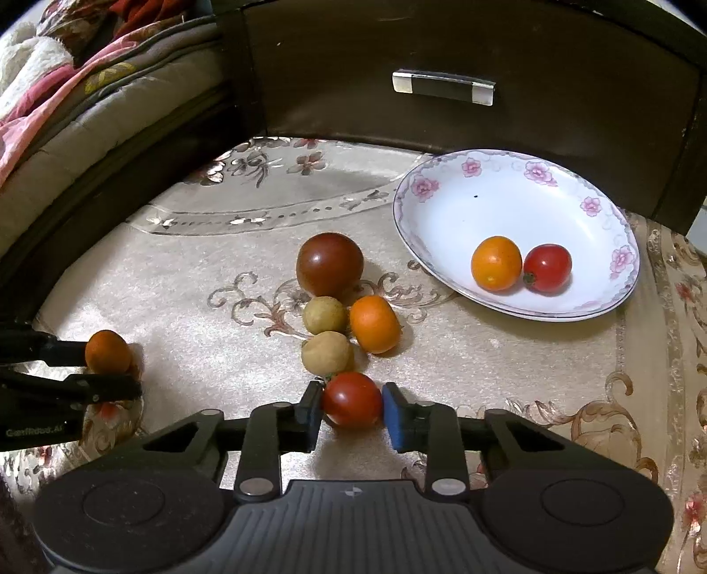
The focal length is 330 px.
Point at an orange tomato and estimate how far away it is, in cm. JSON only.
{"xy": [373, 323], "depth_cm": 17.1}
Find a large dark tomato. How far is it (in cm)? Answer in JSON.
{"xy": [328, 264], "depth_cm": 18.8}
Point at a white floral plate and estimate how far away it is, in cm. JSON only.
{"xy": [463, 211], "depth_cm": 24.3}
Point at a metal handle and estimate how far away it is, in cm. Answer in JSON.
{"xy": [443, 87], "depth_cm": 22.4}
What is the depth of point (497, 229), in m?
0.228
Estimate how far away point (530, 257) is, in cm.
17.9
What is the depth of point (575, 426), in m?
0.139
